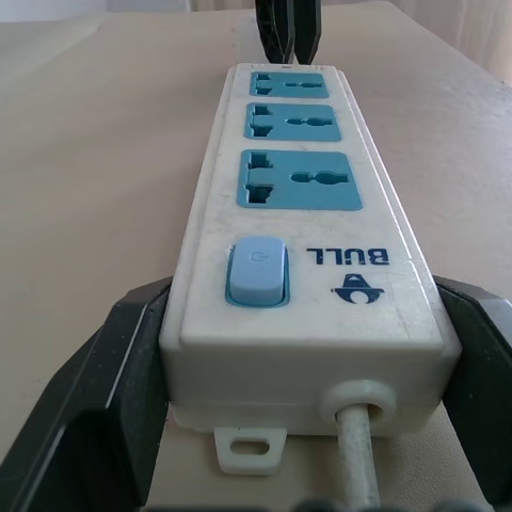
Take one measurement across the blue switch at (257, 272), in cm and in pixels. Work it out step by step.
True size ≈ 1.1 cm
Edges: (229, 272), (285, 272)
Size in the image = 285 − 229 = 56 px
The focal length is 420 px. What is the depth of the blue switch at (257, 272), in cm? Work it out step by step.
Depth = focal length × true size ÷ size in the image = 420 × 1.1 ÷ 56 = 8.3 cm
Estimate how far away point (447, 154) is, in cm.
21.3
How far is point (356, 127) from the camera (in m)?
0.15
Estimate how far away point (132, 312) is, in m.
0.08
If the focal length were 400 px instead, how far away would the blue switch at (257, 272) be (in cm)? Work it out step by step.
Depth = focal length × true size ÷ size in the image = 400 × 1.1 ÷ 56 = 7.9 cm
